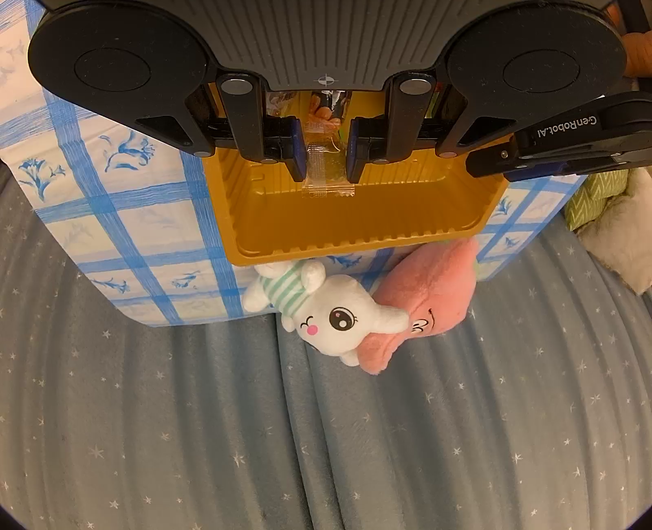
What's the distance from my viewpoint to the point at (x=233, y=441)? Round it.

About 40 centimeters

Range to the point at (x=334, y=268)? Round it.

About 46 centimeters

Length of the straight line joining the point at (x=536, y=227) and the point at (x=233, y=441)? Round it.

About 67 centimeters

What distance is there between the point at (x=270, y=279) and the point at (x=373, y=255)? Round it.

About 17 centimeters

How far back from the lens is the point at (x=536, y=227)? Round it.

About 49 centimeters

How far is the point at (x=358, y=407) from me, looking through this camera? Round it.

About 47 centimeters

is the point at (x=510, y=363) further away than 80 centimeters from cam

Nope

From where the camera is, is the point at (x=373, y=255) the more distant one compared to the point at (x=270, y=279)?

Yep

